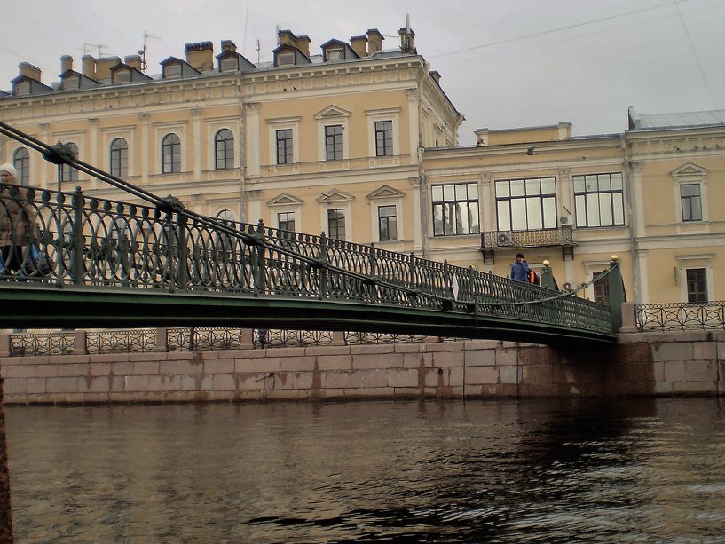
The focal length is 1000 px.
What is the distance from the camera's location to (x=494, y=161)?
30.3 metres

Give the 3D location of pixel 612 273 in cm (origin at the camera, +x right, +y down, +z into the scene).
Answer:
(529, 4, 2102)

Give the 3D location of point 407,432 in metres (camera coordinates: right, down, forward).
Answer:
(0.66, 2.34, 14.62)

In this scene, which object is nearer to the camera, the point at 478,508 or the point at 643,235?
the point at 478,508

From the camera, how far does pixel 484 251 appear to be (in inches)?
1170

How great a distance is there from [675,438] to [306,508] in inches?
241

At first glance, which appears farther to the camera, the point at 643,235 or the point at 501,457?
the point at 643,235

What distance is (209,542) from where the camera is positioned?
22.3 feet

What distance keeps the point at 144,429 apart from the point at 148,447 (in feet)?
10.1

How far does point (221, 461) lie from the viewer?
11931 mm

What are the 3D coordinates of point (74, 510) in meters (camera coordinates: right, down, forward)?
(-2.39, 1.98, 8.40)

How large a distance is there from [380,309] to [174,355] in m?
12.8

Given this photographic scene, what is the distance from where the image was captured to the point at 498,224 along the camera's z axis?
3016 cm

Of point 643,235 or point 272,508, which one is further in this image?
point 643,235

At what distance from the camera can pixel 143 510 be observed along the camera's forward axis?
8306mm

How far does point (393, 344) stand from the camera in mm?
21638

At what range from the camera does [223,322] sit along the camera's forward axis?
9396 millimetres

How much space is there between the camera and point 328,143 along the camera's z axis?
31486 mm

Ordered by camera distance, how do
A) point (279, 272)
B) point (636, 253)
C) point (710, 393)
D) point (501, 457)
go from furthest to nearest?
point (636, 253) → point (710, 393) → point (501, 457) → point (279, 272)

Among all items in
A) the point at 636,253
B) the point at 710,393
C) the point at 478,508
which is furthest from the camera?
the point at 636,253

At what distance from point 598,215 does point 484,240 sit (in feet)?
11.3

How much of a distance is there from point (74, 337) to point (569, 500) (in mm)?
18394

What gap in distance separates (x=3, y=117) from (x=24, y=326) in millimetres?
28524
